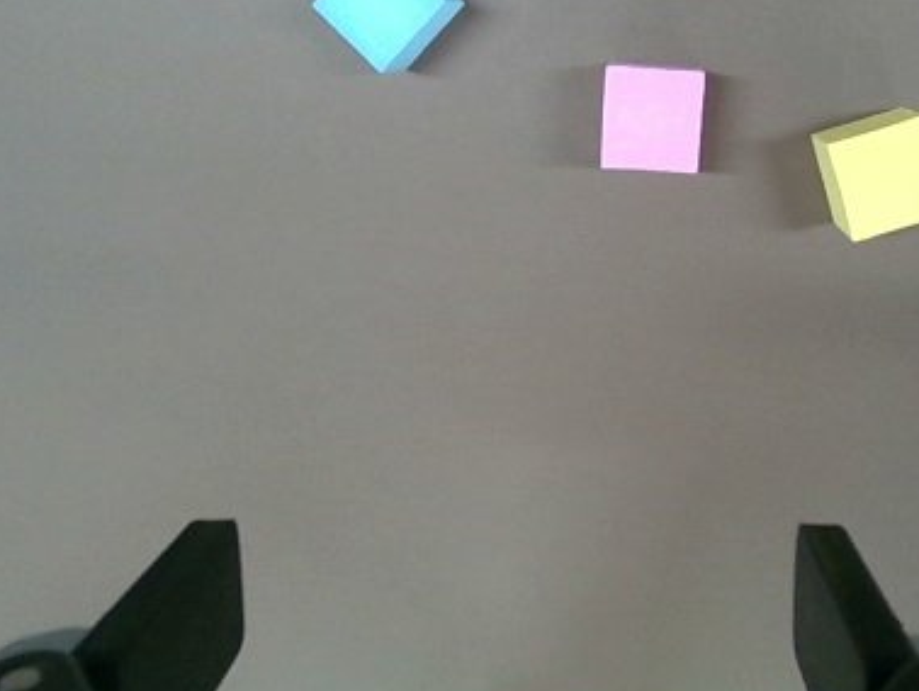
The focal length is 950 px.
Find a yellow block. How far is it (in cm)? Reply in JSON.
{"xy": [878, 164], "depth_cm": 56.2}
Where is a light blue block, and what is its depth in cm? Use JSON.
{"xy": [387, 3], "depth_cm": 56.9}
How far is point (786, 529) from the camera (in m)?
0.678
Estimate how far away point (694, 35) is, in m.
0.616
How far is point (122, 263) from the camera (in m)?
0.683
